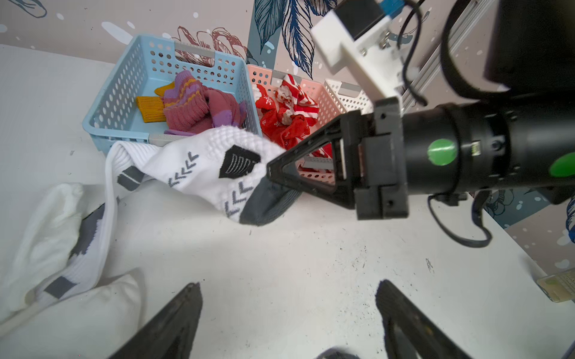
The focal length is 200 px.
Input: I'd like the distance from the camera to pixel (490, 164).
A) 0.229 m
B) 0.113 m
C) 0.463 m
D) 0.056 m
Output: B
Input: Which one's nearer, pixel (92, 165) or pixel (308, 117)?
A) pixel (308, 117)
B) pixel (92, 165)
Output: B
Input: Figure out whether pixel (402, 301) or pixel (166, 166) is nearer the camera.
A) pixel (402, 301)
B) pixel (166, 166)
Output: A
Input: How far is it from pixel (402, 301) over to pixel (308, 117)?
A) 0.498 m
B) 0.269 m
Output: A
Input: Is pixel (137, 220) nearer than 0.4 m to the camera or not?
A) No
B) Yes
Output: B
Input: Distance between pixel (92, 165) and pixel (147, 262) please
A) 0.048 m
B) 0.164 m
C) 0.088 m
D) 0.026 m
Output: B
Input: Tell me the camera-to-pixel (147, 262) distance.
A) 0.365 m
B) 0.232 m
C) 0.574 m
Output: B
